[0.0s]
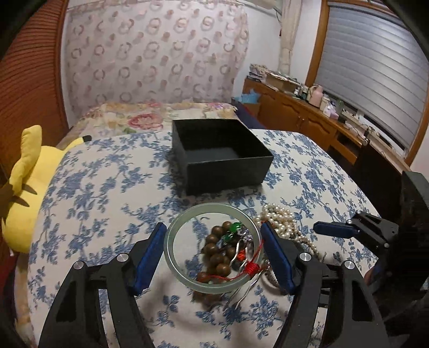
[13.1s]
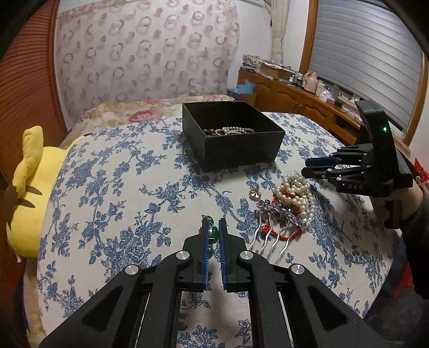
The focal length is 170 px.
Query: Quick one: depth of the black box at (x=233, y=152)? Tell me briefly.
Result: Close to 21.7 cm.
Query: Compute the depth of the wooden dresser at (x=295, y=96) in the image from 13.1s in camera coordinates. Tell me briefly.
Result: Approximately 133.6 cm.
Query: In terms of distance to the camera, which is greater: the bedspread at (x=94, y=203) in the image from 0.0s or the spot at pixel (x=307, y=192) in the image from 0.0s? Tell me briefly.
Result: The spot at pixel (x=307, y=192) in the image from 0.0s.
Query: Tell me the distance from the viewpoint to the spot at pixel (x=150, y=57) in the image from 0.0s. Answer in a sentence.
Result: The depth is 141.1 cm.
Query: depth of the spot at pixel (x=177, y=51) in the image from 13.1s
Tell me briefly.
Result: Roughly 149.8 cm from the viewpoint.
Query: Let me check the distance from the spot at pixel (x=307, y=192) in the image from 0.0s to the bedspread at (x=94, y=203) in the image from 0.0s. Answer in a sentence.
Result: It comes to 35.2 cm.
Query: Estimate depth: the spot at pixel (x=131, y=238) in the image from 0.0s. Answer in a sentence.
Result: The camera is 16.6 cm from the spot at pixel (x=131, y=238) in the image from 0.0s.
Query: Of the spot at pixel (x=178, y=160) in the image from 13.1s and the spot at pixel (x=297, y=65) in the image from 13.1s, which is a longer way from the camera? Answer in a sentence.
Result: I'd go with the spot at pixel (x=297, y=65) in the image from 13.1s.
